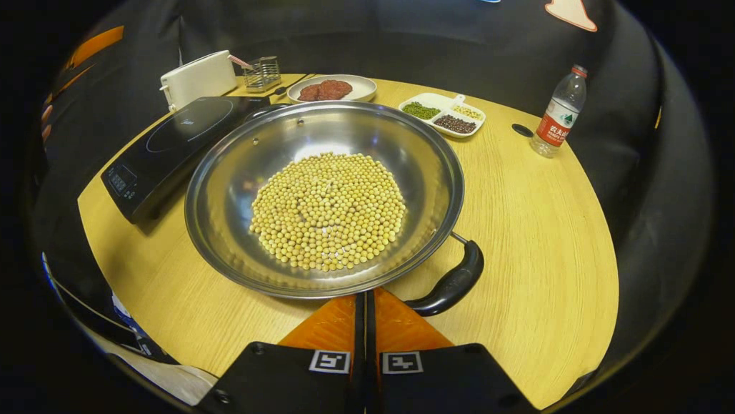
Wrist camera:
In three-dimensional space, how far apart are pixel x=181, y=113 and pixel x=470, y=65? Give it in centimeters.

74.7 cm

Kindly provide the distance between pixel x=536, y=304 and pixel x=305, y=78. Give it in centimeters.

81.1 cm

distance from pixel x=243, y=44 to pixel x=440, y=77? Give it in centimeters.

73.4 cm

Which of pixel x=181, y=113 and pixel x=243, y=44 is at the front, depth-wise?

Pixel x=181, y=113

Pixel x=504, y=78 is how far from the camera? Give it in centimeters.

45.5 cm

Can you tell how far pixel x=470, y=65 is from the camera? Give it in centimeters.

46.8 cm

In this image, which is closer: pixel x=440, y=77 or pixel x=536, y=304?

Pixel x=536, y=304

Please report the distance between the lens and pixel x=305, y=78. Give it in centimeters.

60.0 cm

